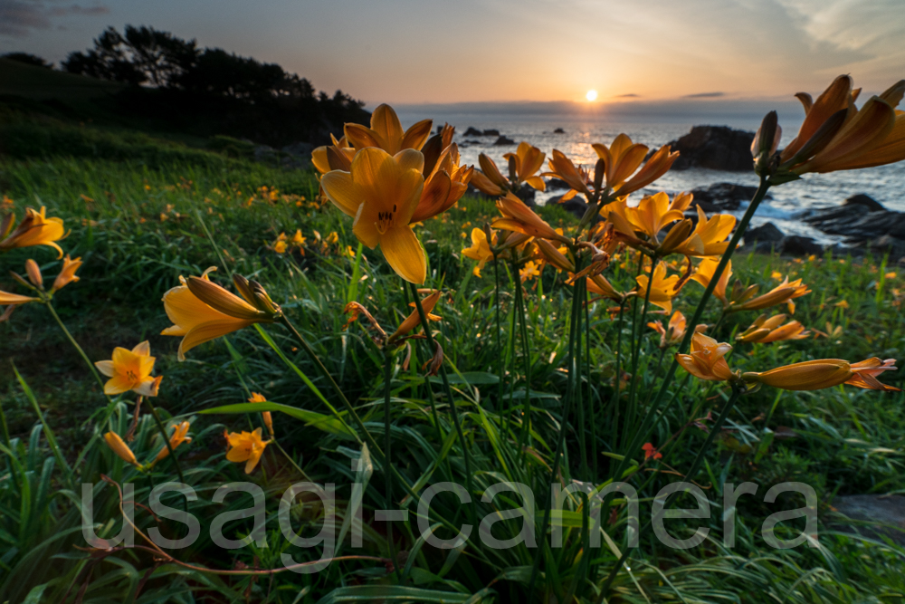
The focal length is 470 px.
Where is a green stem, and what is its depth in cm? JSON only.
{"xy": [560, 441], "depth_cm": 53.4}
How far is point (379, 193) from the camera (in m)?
0.415
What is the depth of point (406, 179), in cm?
40.0
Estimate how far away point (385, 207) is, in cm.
42.5
